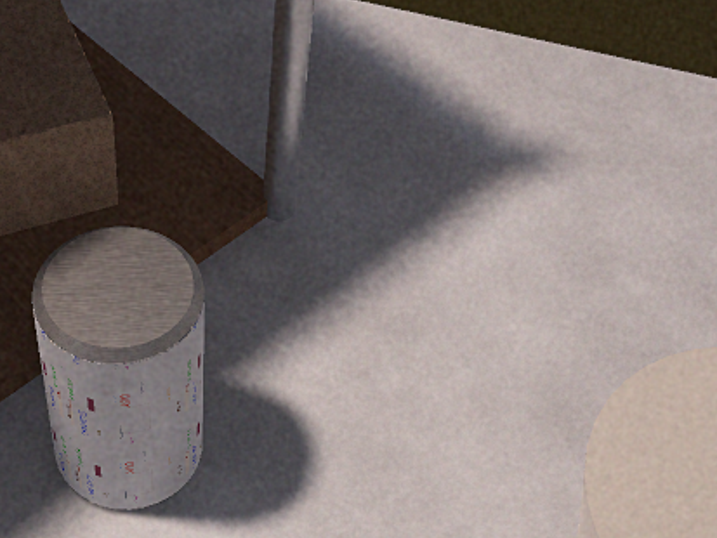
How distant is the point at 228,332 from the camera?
66.3cm

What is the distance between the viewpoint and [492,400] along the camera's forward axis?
653mm

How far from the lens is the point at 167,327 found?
512 millimetres

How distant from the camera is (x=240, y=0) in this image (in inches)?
31.96

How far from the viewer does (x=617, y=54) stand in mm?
2131

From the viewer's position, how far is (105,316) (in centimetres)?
51.3

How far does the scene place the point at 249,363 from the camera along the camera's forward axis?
0.653 metres

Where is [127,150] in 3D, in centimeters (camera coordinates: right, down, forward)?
(-12.1, -6.2, 71.3)

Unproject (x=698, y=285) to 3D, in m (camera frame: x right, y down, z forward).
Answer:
(0.174, 0.008, 0.709)

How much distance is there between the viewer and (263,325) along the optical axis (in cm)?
66.7

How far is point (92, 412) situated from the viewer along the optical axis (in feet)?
1.750
